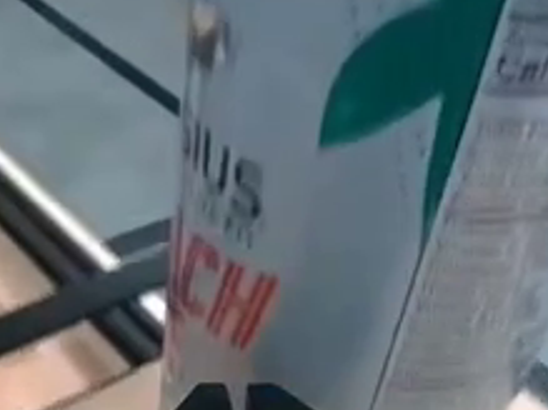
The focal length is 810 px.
Camera-to-can at (x=456, y=118) range?
3.3 in

Camera-to-pixel (x=33, y=278) range?
17.1 in

Camera-to-pixel (x=424, y=31) range?
3.1 in

Camera-to-pixel (x=198, y=253) range?
4.0 in

Camera-to-pixel (x=461, y=181) range?
3.5 in

Camera-to-pixel (x=534, y=311) range?
4.1 in

